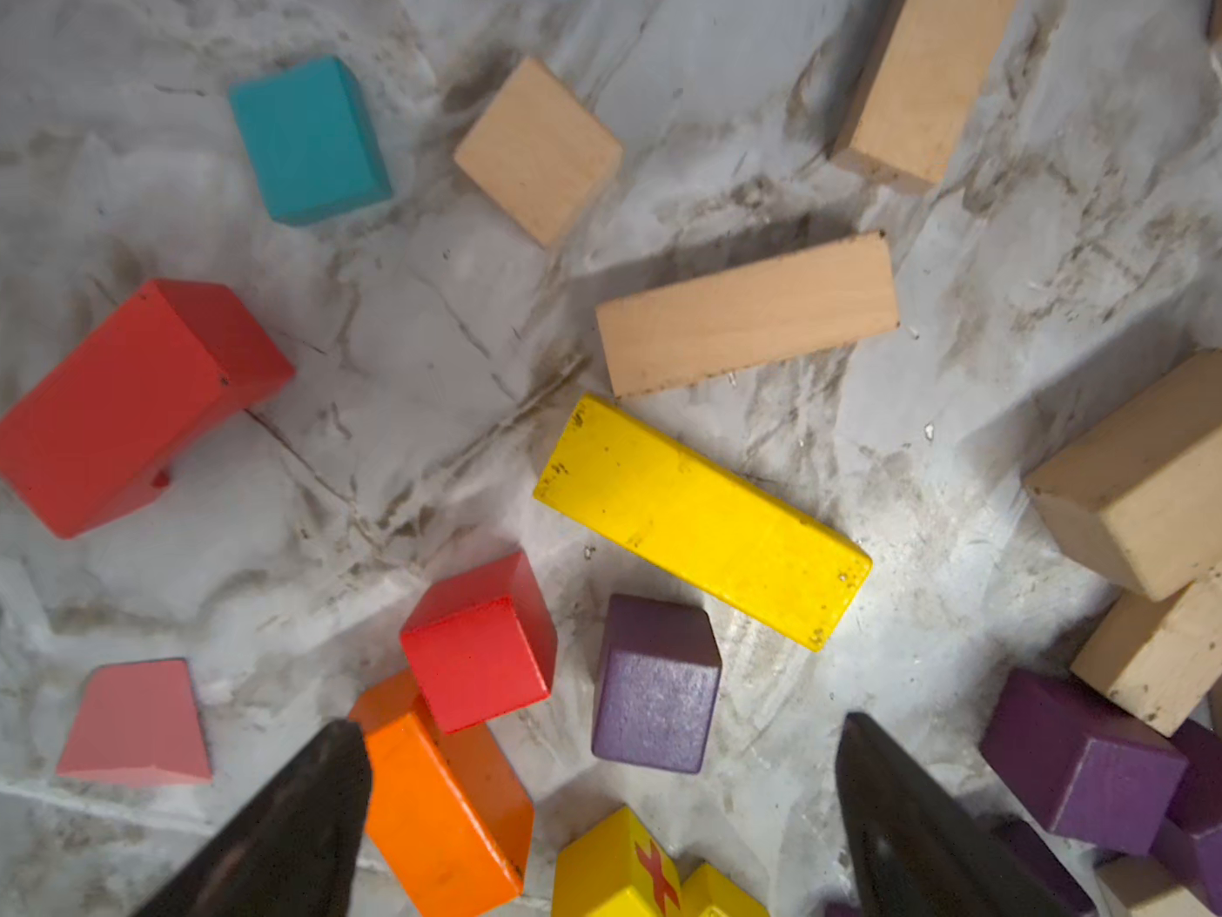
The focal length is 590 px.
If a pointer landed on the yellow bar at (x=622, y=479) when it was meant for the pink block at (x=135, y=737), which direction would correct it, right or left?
left
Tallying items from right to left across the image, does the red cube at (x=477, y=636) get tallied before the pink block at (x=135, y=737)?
yes
